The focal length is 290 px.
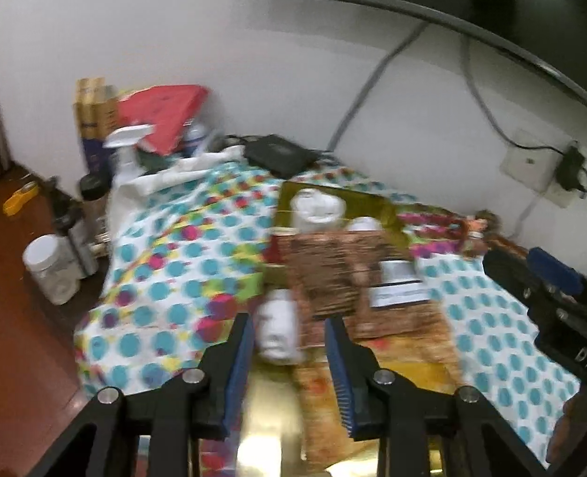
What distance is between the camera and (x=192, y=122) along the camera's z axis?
530 mm

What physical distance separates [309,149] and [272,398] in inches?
17.23

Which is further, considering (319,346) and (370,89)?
(370,89)

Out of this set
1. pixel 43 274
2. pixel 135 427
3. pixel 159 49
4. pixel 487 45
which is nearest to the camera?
pixel 135 427

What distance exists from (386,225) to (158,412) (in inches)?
13.89

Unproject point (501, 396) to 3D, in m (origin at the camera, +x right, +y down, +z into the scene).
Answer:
(0.233, 0.173, 0.222)

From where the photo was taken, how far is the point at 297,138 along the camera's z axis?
537 millimetres

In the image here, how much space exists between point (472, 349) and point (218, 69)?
63.6 cm

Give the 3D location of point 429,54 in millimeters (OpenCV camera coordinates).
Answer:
(215, -290, 347)

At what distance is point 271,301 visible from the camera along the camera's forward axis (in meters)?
0.230

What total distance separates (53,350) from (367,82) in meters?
1.216

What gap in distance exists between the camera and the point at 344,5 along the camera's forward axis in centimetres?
34.9

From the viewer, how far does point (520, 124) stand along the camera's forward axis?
0.337 meters

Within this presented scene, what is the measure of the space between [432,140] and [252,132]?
0.352 meters

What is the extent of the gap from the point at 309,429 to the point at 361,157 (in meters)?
0.453

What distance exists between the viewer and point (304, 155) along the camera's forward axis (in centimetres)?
50.1

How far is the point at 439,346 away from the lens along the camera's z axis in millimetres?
198

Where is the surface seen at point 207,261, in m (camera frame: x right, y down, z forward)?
(-0.097, 0.026, 0.315)

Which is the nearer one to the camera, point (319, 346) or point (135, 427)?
point (135, 427)

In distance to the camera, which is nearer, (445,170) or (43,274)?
(43,274)

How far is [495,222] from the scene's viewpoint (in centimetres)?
39.5

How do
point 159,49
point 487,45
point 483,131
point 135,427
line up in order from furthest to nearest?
point 159,49 → point 483,131 → point 487,45 → point 135,427

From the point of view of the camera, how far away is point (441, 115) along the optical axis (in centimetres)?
39.9
